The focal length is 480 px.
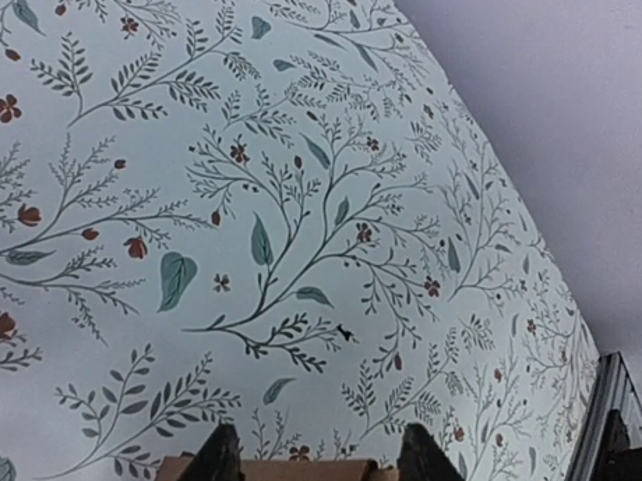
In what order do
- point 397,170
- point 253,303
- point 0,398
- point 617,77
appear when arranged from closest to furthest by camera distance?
1. point 0,398
2. point 253,303
3. point 397,170
4. point 617,77

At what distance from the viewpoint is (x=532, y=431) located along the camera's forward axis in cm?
38.7

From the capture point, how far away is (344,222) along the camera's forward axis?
329 millimetres

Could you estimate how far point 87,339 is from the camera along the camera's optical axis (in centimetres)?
19.2

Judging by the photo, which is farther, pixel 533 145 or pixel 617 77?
pixel 533 145

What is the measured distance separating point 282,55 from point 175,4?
96mm

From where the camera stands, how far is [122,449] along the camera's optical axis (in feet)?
0.600

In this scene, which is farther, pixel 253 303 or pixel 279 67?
pixel 279 67

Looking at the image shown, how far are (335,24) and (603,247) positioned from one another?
445 millimetres

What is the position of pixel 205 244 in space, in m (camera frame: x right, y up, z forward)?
(-0.062, -0.003, 0.252)

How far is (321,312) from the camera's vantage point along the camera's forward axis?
0.938 ft

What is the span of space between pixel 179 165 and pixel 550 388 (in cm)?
41.0

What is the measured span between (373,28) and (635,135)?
1.144ft

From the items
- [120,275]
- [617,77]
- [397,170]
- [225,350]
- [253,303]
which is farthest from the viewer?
[617,77]

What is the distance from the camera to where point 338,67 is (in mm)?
402

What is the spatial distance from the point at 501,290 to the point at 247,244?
27.6 centimetres

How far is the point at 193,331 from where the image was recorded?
0.228 m

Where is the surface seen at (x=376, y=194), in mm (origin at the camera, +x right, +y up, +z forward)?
(43, 35, 364)

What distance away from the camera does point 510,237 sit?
19.33 inches

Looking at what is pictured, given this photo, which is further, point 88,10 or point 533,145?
point 533,145

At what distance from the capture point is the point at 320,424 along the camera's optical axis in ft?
0.832

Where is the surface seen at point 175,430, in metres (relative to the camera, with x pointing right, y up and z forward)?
(-0.067, -0.088, 0.202)

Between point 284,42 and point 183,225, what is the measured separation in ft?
0.658
